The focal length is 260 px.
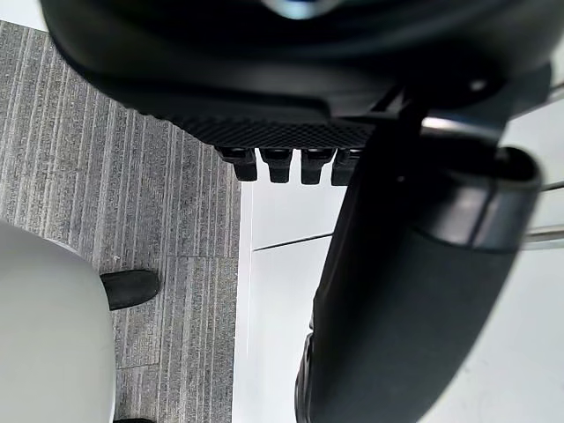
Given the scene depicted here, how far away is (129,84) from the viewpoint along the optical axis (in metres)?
0.046

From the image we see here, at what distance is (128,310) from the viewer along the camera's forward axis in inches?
20.09

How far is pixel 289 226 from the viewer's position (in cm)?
38.4

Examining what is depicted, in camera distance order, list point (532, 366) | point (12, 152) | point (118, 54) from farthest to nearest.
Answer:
point (12, 152) → point (532, 366) → point (118, 54)

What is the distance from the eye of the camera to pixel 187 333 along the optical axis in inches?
21.69

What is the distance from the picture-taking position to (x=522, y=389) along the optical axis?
0.127 metres

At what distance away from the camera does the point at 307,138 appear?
7.1cm

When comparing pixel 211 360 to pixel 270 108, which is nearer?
pixel 270 108

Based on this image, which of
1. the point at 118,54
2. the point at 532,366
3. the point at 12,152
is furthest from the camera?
the point at 12,152

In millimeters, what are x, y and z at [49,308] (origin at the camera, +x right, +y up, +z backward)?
(-148, -51, -158)

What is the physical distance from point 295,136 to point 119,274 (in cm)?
55.7

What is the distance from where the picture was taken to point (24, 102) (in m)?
0.474

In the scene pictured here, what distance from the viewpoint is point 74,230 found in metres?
0.488

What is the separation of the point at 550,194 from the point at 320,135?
0.127m

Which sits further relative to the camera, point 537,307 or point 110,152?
point 110,152

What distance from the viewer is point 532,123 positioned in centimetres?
13.1

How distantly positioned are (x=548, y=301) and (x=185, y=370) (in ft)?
1.971

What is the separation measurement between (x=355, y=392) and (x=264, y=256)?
0.413 metres

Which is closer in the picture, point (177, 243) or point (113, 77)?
point (113, 77)

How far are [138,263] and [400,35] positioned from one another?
0.598 meters

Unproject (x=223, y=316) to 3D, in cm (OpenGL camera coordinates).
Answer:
(-15.8, -20.5, -58.8)

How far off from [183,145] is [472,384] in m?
0.629

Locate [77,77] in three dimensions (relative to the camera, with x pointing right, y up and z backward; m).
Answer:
(-0.430, 0.291, -0.518)
